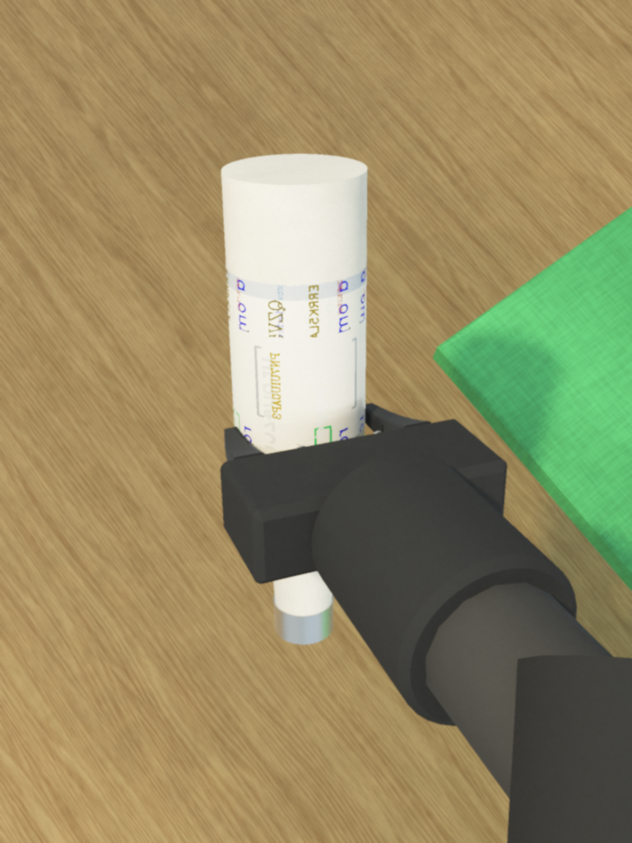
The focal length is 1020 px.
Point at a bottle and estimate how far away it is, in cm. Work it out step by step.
Pixel: (297, 323)
Edges: (228, 306), (366, 299)
Span in pixels = √((366 - 228)² + (306 - 299)²) = 138 px
True span ≈ 5.9 cm
Depth = focal length × true span / span in pixels = 1020 × 5.9 / 138 = 43.6 cm
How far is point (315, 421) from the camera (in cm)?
43.5
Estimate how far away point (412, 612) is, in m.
0.306
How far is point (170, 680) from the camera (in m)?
1.643
